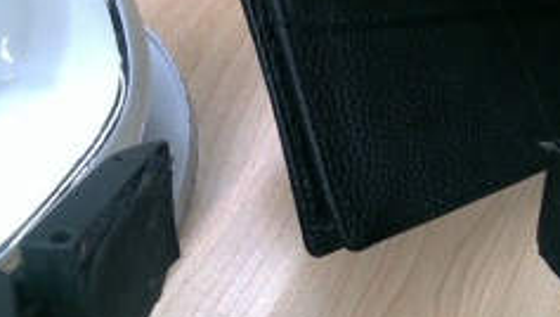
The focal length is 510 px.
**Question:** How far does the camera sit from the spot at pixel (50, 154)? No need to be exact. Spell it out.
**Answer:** two hundred three millimetres

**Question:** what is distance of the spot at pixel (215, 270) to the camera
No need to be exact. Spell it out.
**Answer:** one hundred ninety-six millimetres

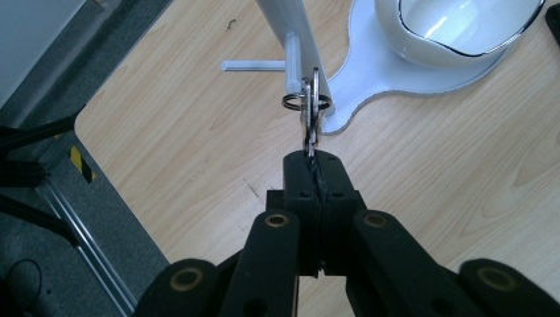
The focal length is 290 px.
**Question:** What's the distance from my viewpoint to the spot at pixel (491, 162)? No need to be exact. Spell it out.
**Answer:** two hundred eighty-nine millimetres

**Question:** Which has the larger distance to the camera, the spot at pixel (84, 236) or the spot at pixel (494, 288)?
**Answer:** the spot at pixel (84, 236)

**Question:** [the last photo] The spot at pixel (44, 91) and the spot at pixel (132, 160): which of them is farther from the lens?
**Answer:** the spot at pixel (44, 91)

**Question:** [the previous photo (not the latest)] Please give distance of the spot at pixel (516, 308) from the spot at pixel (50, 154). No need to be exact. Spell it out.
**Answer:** one hundred eighty-six millimetres

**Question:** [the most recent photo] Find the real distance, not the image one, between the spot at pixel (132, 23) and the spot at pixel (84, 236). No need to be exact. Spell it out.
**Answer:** nine hundred twenty-six millimetres

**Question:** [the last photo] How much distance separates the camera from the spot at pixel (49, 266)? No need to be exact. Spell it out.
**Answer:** one thousand two hundred eighteen millimetres

